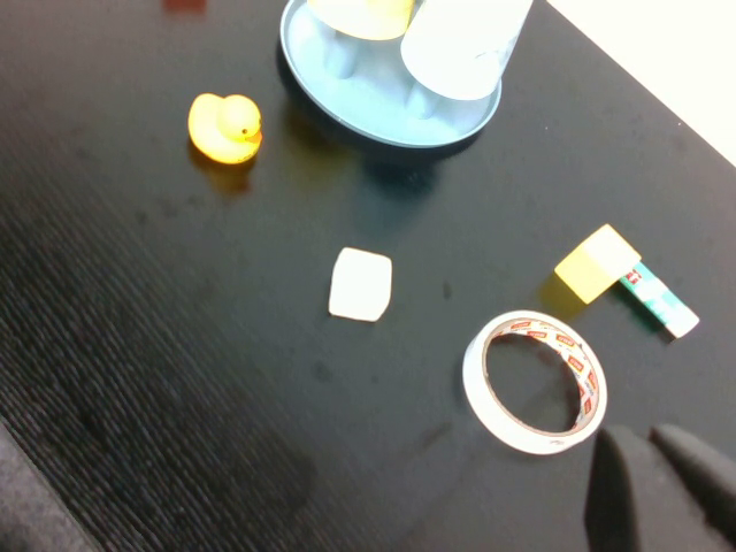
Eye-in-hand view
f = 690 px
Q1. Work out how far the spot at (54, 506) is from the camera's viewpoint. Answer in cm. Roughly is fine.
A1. Approximately 36 cm.

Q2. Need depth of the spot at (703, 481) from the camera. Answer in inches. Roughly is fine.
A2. It's roughly 4 in from the lens.

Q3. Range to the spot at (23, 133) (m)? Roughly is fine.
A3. Looks like 0.46 m.

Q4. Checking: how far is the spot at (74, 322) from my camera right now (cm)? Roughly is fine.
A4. About 41 cm from the camera.

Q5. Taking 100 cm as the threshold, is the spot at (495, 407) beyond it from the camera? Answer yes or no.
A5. No

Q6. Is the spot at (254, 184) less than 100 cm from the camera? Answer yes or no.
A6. Yes

